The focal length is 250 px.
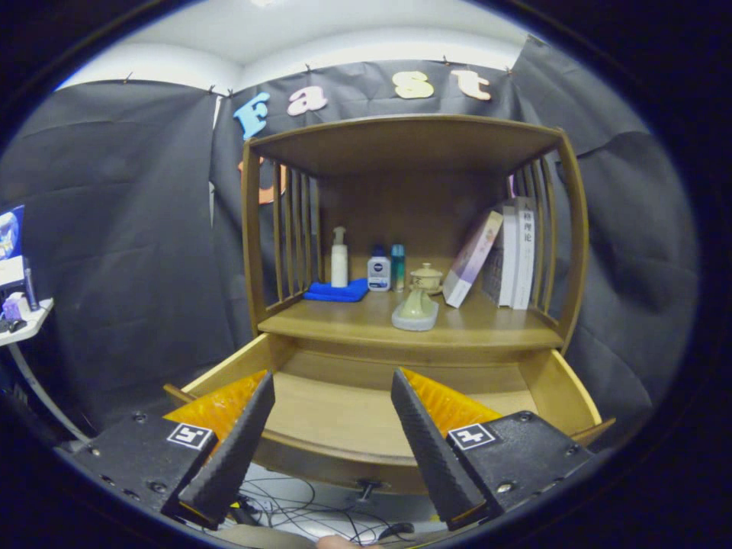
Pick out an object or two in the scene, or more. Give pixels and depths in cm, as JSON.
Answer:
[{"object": "white pump bottle", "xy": [339, 258], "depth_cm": 66.0}, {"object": "wooden countertop", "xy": [491, 328], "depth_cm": 37.5}, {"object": "small tray", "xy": [415, 311], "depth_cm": 39.3}, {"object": "wooden pull-out drawer", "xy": [377, 415], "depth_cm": 31.8}]

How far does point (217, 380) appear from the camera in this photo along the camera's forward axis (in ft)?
0.890

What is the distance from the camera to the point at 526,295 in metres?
0.446

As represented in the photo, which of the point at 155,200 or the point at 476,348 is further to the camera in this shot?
the point at 155,200

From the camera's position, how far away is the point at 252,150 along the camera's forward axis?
0.376 m

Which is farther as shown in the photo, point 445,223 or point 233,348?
point 233,348

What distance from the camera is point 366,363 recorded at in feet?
1.560

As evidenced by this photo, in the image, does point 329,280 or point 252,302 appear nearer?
point 252,302

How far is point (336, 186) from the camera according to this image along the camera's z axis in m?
0.670

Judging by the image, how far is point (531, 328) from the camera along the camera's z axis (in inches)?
13.79

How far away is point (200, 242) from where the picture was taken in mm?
1009

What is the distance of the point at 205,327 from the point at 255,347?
919 millimetres

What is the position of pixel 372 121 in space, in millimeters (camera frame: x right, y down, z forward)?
(19, -274, 313)

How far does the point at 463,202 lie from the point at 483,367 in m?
0.472

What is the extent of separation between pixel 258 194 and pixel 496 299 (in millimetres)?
556

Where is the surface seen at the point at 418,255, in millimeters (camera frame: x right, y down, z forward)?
(144, -61, 664)

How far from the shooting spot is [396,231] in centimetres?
66.5

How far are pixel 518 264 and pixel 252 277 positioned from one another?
0.522m
